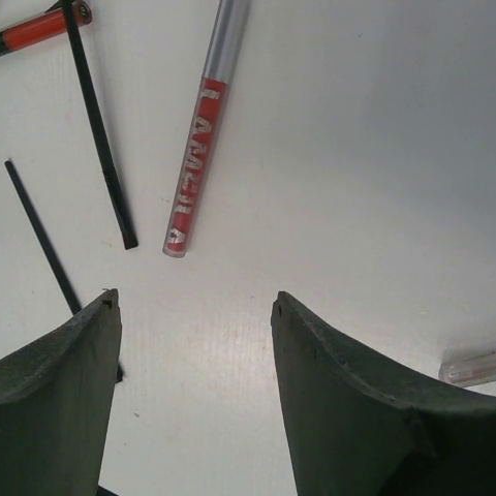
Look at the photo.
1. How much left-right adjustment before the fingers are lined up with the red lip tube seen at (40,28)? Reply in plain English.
Should be 0.096 m to the left.
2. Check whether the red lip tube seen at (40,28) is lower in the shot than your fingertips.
No.
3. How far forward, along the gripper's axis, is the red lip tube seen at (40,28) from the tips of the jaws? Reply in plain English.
Approx. 0.193 m.
